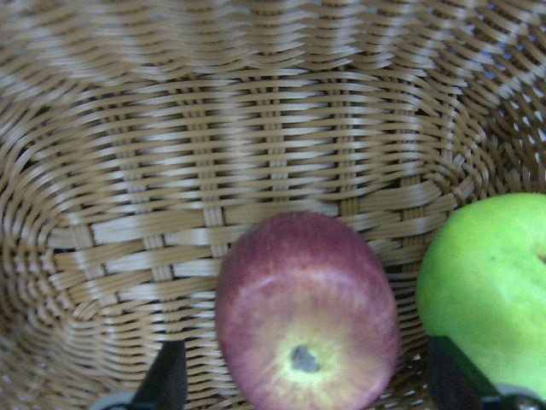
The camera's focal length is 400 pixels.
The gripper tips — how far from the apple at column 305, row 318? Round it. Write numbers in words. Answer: three centimetres
